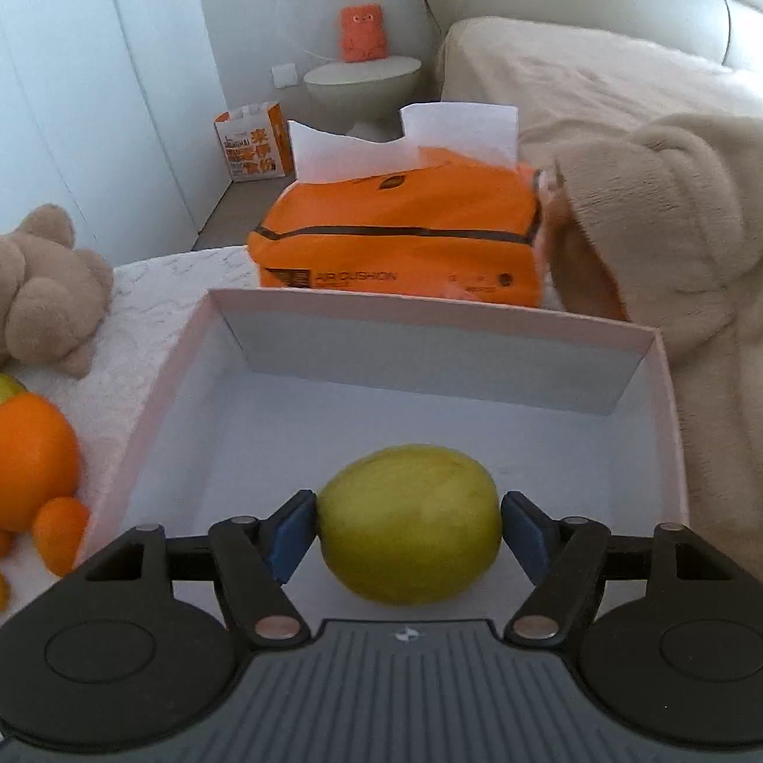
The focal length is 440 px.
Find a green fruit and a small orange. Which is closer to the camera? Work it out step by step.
Green fruit: at (409, 517), depth ~ 10.1 cm
Small orange: at (61, 523), depth ~ 15.5 cm
Comparison: 10.1 < 15.5
Answer: green fruit
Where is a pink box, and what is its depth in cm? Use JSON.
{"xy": [276, 388], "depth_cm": 22.5}
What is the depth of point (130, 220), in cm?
85.3
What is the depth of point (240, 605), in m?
0.060
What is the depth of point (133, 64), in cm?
70.1
